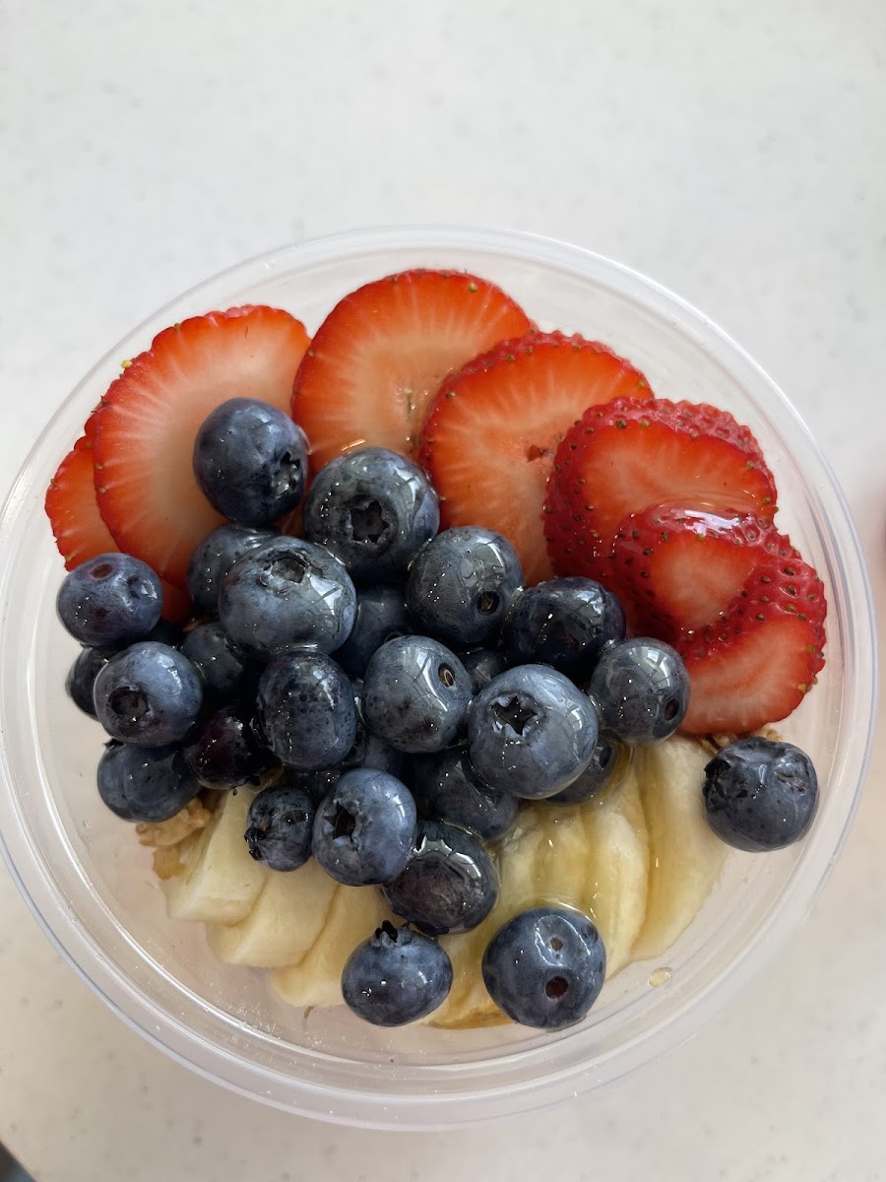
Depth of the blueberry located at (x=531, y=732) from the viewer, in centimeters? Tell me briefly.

Around 17.9 centimetres.

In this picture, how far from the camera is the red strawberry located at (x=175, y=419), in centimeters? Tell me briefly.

Somewhere near 20.7 centimetres.

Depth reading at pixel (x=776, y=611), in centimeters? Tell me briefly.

Somewhere near 19.5 centimetres.

